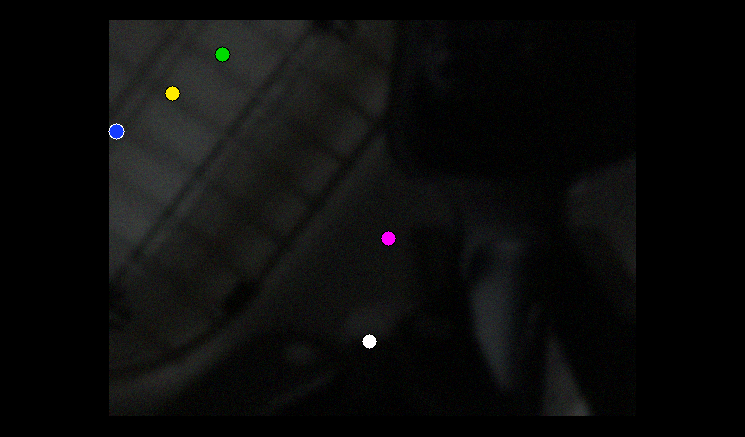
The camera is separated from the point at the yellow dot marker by 46.3 centimeters.
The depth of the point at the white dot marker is 13.3 centimeters.
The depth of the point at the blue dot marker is 45.8 centimeters.
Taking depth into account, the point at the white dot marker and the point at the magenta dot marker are 34.3 centimeters apart.
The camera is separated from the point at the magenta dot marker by 47.5 centimeters.
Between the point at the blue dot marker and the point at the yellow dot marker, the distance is 3.4 centimeters.
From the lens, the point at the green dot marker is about 46.8 centimeters away.
